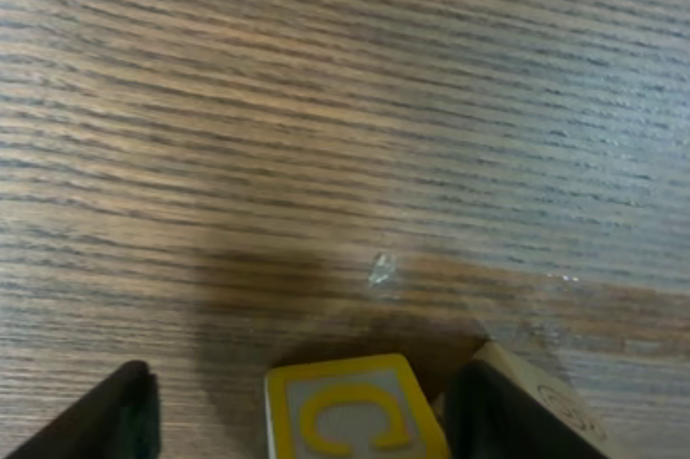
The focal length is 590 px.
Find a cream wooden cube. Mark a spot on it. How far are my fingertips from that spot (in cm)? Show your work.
Where the fingertips would meet: at (307, 391), depth: about 9.5 cm
Cream wooden cube: at (360, 456), depth: about 9.7 cm
Forward = object depth - fingertip depth = 9.7 - 9.5 = 0.2 cm
Right of the fingertips: about 0.9 cm
Down from the fingertips: about 1.1 cm
Straight-line distance = sqrt(forward^2 + right^2 + down^2) = sqrt(0.2^2 + 0.9^2 + 1.1^2) = 1.4 cm
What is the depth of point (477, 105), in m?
0.106
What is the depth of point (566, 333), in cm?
12.9
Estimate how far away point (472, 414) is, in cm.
8.6
